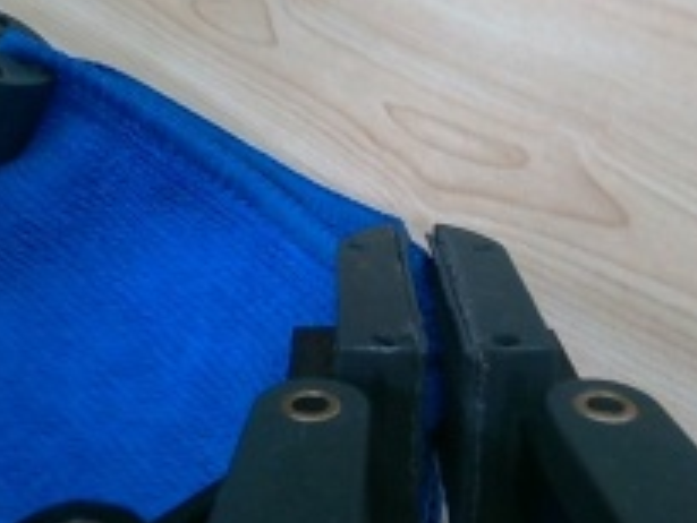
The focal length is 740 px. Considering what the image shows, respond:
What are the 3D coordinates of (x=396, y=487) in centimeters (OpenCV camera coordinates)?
(0.5, 2.4, 8.0)

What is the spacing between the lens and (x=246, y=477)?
61 mm

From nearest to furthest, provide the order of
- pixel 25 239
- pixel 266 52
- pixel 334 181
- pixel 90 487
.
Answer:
pixel 90 487
pixel 25 239
pixel 334 181
pixel 266 52

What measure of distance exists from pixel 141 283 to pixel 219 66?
0.072m

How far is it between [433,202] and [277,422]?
101 millimetres

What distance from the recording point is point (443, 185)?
163 mm

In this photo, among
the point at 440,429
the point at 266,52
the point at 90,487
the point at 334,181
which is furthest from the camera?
the point at 266,52

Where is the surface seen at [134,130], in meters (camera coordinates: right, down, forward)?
(-0.041, -0.025, 0.141)

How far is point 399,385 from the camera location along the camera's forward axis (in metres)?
0.078

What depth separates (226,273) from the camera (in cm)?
14.1

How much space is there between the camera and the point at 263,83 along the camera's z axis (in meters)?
0.185

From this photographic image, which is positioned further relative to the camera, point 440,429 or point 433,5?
point 433,5

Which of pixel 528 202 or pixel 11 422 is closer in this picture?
pixel 11 422

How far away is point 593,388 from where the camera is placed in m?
0.073

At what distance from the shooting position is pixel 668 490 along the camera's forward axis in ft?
0.192

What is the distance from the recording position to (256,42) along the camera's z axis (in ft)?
0.634

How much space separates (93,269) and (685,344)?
114 mm

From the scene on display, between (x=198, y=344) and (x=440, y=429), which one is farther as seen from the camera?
(x=198, y=344)

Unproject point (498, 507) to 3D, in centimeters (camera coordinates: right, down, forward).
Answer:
(1.6, 2.6, 7.9)

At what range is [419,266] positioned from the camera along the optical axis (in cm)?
10.7

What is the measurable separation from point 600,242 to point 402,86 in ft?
0.202

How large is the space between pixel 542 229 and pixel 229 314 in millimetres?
67

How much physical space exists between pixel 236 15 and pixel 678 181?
12.1 centimetres
